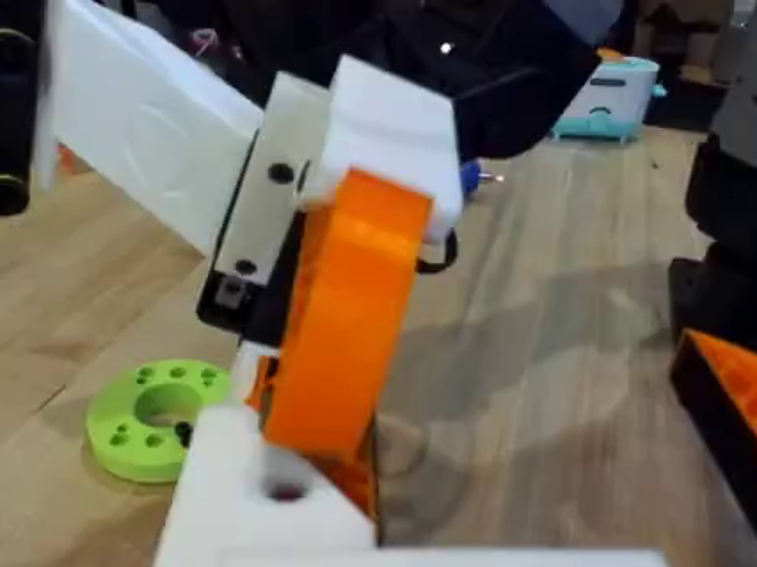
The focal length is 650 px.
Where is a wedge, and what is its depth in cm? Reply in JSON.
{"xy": [345, 320], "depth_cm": 11.8}
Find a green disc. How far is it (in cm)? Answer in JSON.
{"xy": [157, 418], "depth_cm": 39.3}
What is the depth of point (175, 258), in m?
0.547
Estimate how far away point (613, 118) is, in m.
0.802
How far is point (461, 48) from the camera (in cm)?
25.1
